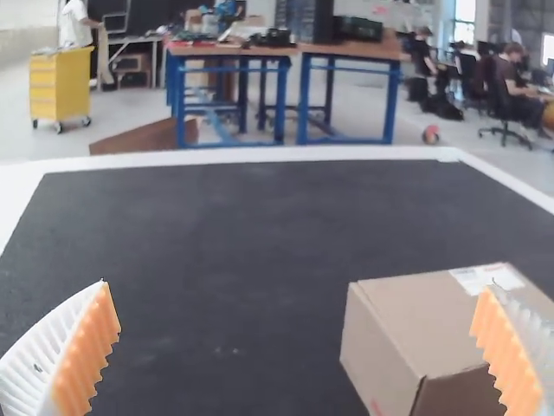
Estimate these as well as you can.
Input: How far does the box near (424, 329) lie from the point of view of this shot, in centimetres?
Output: Maybe 33.5 centimetres.
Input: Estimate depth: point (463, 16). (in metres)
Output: 7.047 metres from the camera.
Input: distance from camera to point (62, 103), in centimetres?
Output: Maybe 442.3 centimetres.
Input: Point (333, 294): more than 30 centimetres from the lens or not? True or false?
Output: True
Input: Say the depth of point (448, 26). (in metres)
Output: About 7.284 metres.
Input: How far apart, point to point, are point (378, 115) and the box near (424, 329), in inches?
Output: roughly 216.3 inches
